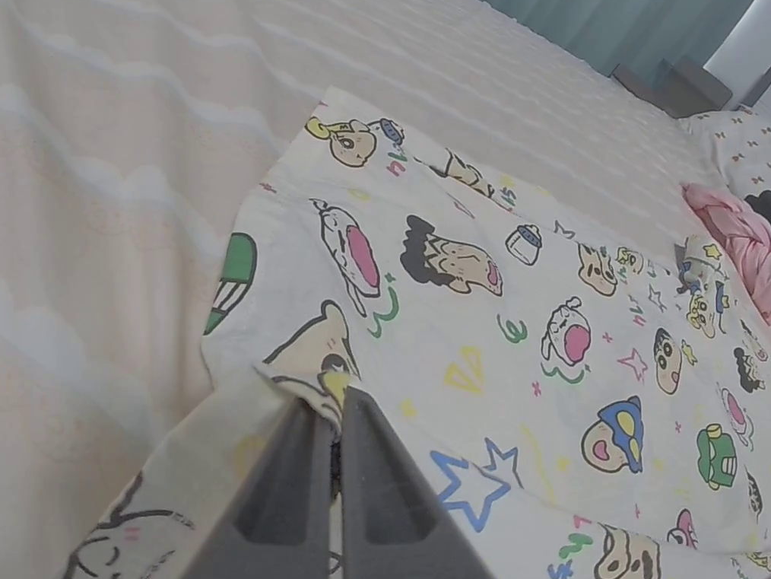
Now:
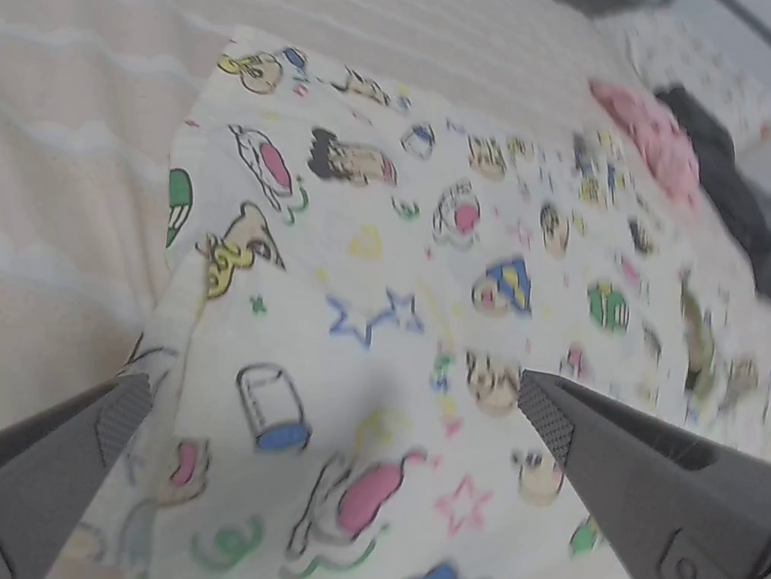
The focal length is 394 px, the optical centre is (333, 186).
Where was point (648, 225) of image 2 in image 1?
[752, 354]
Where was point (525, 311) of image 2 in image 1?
[637, 466]
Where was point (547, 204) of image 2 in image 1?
[661, 328]
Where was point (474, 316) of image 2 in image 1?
[583, 474]
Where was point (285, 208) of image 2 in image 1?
[371, 313]
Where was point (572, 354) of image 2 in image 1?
[680, 519]
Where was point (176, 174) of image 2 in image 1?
[237, 240]
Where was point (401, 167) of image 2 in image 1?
[506, 274]
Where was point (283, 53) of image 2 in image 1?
[378, 124]
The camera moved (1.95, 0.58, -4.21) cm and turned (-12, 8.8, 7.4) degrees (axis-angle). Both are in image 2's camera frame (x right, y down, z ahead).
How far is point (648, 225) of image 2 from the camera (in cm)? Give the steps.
Match in image 1: (752, 354)
Lens distortion: too large to triangulate
Depth by eye ≈ 37.1 cm
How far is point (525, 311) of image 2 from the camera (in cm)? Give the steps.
Match in image 1: (637, 466)
Lens distortion: too large to triangulate
Depth by eye ≈ 22.9 cm
